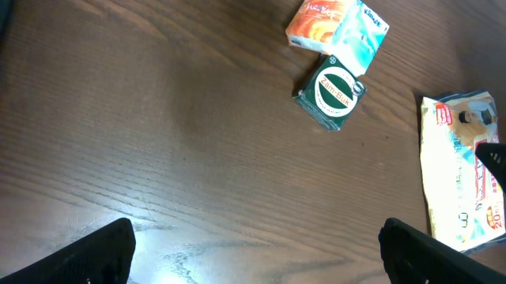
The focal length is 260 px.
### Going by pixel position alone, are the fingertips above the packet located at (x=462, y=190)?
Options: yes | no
no

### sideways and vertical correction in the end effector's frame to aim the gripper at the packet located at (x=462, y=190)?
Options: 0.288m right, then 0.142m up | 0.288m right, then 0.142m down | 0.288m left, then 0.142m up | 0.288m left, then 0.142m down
0.288m right, then 0.142m down

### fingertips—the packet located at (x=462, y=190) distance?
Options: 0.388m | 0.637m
0.388m

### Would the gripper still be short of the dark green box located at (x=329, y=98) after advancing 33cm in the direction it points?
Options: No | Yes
No

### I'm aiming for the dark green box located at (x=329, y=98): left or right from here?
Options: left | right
right

